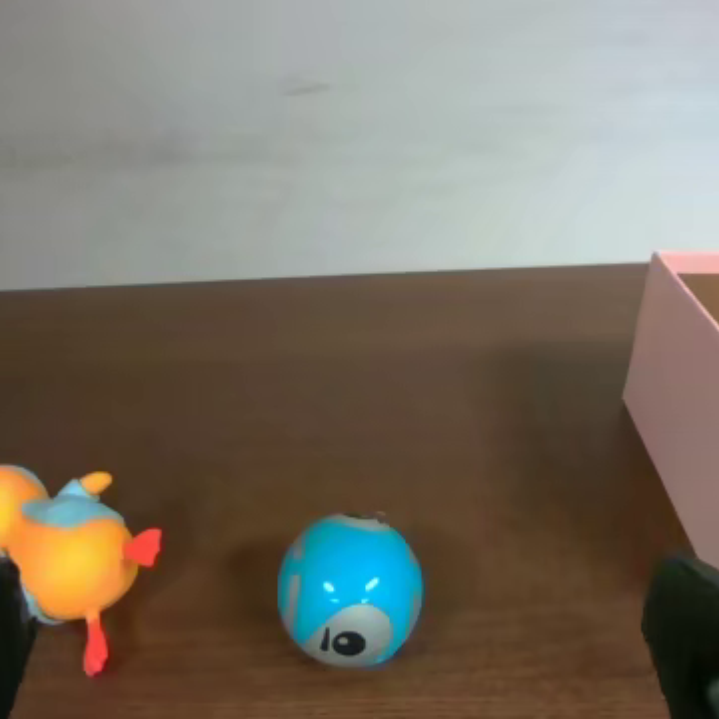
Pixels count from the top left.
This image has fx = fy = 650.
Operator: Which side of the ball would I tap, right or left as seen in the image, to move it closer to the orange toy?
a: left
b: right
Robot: b
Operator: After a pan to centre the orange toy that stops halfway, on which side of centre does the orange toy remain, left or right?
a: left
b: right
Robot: a
